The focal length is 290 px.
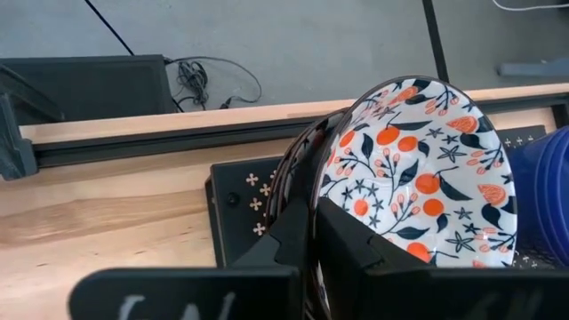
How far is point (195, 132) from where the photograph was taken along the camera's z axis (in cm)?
29.7

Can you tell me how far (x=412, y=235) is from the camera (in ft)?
0.54

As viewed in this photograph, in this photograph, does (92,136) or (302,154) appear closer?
(302,154)

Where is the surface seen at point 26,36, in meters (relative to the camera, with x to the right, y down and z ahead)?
(-0.897, -0.435, 0.983)

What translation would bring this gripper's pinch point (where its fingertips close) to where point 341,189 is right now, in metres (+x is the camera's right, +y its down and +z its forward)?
(0.019, -0.005, 0.043)

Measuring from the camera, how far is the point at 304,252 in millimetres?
68

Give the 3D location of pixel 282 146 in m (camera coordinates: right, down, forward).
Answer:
(-0.005, -0.020, 0.341)

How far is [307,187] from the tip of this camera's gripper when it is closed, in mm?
10

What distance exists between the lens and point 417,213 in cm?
16.7

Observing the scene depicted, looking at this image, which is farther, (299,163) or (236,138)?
(236,138)

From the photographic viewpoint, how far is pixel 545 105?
1.606 feet

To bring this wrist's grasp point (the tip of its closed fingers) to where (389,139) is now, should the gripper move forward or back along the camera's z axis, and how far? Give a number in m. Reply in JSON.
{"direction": "forward", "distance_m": 0.049}

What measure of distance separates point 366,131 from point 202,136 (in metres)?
0.20

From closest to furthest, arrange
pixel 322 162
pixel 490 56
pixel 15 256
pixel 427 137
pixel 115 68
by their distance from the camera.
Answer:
pixel 322 162
pixel 427 137
pixel 15 256
pixel 115 68
pixel 490 56

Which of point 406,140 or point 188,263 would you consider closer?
point 406,140

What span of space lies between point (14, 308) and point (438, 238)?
34.3 cm

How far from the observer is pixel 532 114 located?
48.7 cm

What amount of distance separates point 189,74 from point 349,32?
76.6 centimetres

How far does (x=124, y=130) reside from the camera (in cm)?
27.2

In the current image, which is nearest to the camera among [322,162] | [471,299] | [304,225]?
[471,299]

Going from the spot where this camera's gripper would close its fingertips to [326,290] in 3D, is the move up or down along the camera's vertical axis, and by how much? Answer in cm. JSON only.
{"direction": "down", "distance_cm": 2.0}

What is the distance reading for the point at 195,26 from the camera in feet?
3.73

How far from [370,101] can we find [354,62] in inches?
51.92

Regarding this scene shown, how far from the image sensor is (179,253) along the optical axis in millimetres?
293

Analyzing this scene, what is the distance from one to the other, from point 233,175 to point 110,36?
118.0 centimetres

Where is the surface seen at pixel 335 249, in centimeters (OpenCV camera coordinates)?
(1.3, 2.2, 7.5)

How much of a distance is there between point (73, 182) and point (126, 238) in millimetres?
73
